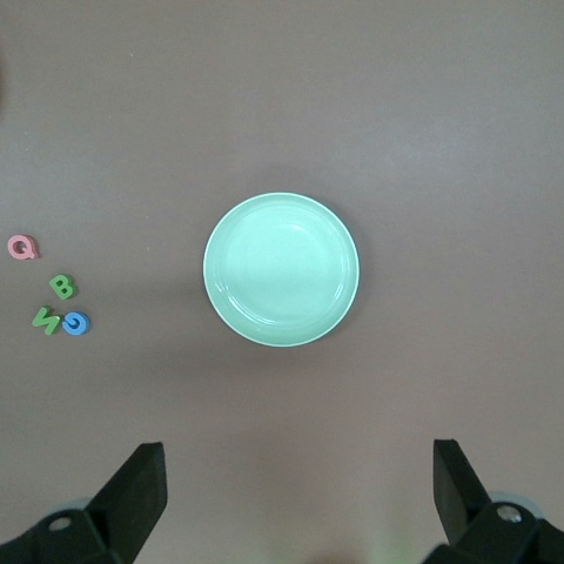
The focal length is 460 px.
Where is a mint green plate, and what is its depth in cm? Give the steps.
Pixel: (281, 257)
Edge pixels: (203, 269), (358, 269)
Size in the image = 358 - 203 = 155 px
True size: about 19.8 cm
Depth = focal length * true size / size in the image = 460 * 19.8 / 155 = 58.8 cm
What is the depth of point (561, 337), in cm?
60.9
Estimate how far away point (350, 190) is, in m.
0.58
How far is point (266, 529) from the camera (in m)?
0.67
